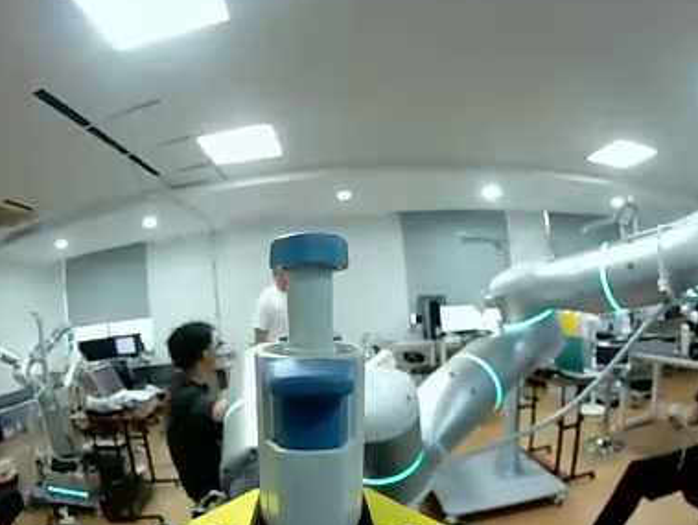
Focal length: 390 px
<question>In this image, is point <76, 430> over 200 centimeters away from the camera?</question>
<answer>Yep.</answer>
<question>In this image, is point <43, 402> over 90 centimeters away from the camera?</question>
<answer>Yep.</answer>
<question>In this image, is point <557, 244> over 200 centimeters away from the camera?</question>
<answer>Yep.</answer>
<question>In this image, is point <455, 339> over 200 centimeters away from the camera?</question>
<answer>Yep.</answer>
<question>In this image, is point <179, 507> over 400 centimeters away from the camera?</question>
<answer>Nope.</answer>
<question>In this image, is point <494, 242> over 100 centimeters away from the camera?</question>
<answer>Yep.</answer>
